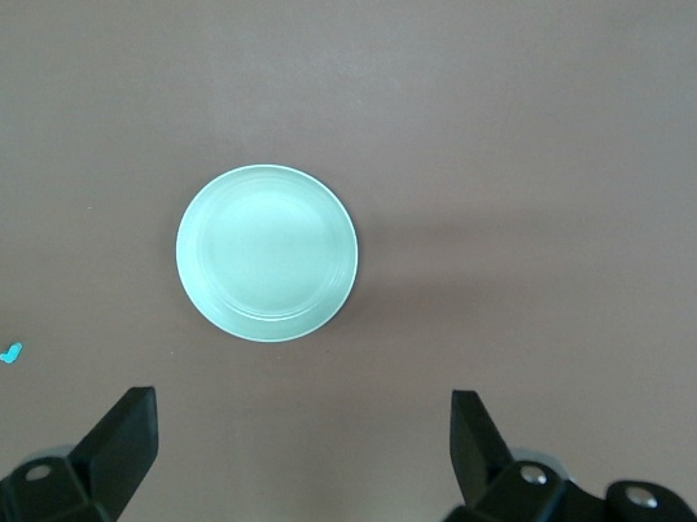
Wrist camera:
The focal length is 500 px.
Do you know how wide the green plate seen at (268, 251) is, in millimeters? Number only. 199
